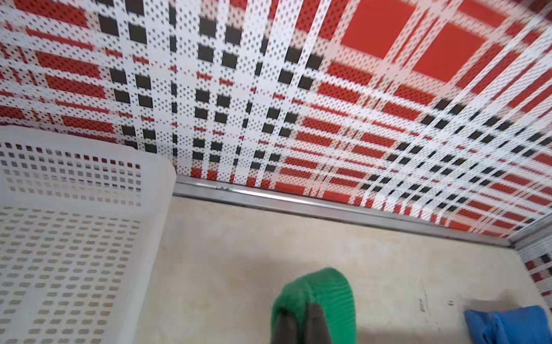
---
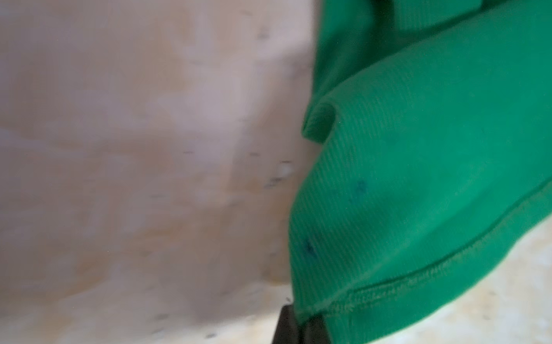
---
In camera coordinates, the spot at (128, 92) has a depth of 11.7 centimetres.
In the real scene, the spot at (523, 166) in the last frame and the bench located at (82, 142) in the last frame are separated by 20.2 centimetres, point to point.
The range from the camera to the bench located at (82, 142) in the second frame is 11.7 centimetres.
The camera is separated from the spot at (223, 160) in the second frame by 12.0 centimetres.
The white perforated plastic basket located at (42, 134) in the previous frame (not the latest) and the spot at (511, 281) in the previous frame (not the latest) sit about 93.6 centimetres from each other.
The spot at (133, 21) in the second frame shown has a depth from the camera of 11.5 centimetres.
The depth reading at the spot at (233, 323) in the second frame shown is 12.5 centimetres.
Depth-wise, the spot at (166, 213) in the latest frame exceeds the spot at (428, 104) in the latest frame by 2.8 centimetres.
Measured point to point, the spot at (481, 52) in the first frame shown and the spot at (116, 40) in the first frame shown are 47.3 centimetres apart.
